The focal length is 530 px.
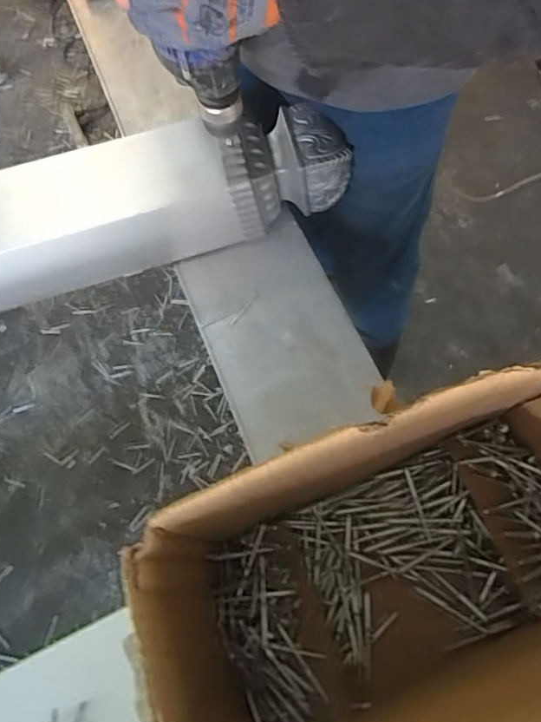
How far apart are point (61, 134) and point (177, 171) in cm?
110.1

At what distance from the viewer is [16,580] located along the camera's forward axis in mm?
1175

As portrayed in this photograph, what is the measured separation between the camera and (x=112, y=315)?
4.265 ft

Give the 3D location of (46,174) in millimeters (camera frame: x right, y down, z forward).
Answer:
(-227, -194, 542)

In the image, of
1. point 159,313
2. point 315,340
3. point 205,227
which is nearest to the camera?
point 315,340

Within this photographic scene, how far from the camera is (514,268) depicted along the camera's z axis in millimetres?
1178

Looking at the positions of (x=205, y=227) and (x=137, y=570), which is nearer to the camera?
(x=137, y=570)

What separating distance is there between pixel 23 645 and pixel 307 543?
98.2 centimetres

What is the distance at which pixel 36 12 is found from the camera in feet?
5.242

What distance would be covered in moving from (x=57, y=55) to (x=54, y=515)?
1.302m

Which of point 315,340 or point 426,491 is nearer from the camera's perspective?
point 426,491

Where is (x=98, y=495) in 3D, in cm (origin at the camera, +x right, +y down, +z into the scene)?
(-34.7, 26.4, 118.9)

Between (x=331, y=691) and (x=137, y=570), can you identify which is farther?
(x=331, y=691)

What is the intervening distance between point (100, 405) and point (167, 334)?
211mm

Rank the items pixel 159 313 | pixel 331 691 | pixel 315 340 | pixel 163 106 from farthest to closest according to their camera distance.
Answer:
pixel 159 313 → pixel 163 106 → pixel 315 340 → pixel 331 691

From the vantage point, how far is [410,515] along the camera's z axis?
382 millimetres

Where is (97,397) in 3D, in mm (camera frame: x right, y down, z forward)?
(-379, 69, 1251)

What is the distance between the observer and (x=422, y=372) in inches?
45.27

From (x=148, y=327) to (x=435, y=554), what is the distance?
1014mm

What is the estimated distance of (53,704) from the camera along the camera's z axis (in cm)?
40.1

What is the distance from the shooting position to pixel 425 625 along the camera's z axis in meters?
0.369

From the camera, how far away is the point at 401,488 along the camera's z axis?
1.270 feet

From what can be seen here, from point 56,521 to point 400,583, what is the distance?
966 mm
